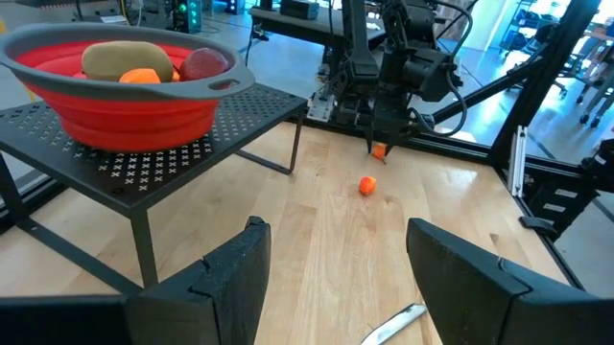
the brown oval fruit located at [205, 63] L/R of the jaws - left
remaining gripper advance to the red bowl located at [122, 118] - 14 cm
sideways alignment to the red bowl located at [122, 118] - left: 16 cm
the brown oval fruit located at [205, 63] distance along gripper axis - 20 cm
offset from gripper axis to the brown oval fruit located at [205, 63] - left: 10 cm / up: 6 cm
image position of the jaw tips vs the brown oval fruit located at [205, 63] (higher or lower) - lower
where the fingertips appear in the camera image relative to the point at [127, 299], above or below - above
